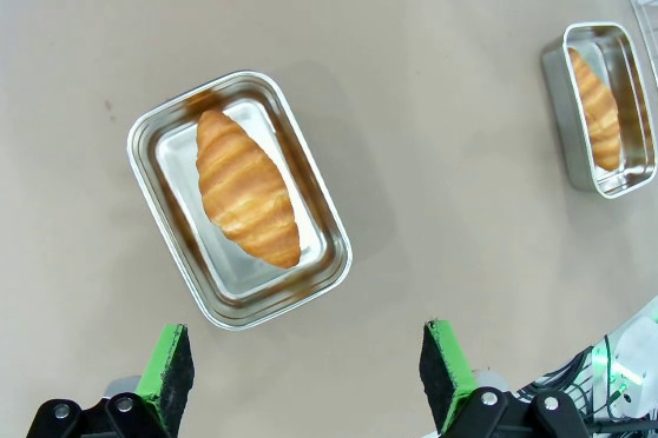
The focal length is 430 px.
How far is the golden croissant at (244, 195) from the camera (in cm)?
35.7
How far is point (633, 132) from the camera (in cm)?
38.2
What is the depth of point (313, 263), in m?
0.380
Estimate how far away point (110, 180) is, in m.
0.359
